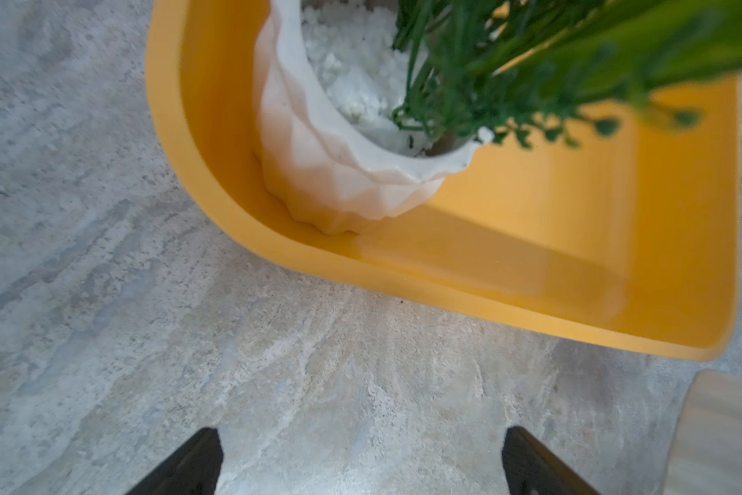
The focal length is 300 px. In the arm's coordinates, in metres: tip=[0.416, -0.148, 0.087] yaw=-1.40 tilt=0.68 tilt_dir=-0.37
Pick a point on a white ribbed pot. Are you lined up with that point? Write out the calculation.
White ribbed pot: at (344, 183)
Where the gripper would land if it went straight down: (312, 383)
Error right in the picture ≈ -0.007 m (measured parallel to the ground, though from here the point appears right of the landing spot)
Error up in the picture ≈ 0.078 m
Picture right, in the arm's axes = (cos(yaw), sin(yaw)) = (cos(-1.40), sin(-1.40)) = (0.170, -0.985)
Picture up, in the arm's axes = (-sin(yaw), cos(yaw)) = (0.985, 0.170)
Move = error right × picture right + error up × picture up = -0.007 × (0.170, -0.985) + 0.078 × (0.985, 0.170) = (0.076, 0.020) m
Target = tip + move = (0.416, -0.148) + (0.076, 0.020) = (0.492, -0.128) m
Length of the move = √(0.076² + 0.020²) = 0.079 m
Lined up (within 0.02 m)? 0.079 ≥ 0.02, so no
